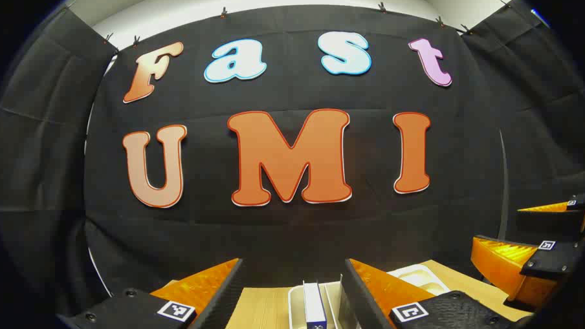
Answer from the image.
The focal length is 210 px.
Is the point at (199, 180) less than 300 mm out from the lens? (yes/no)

No.

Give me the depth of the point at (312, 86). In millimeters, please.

620 mm.

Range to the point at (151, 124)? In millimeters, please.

623 mm.

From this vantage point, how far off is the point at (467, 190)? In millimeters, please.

551 mm.

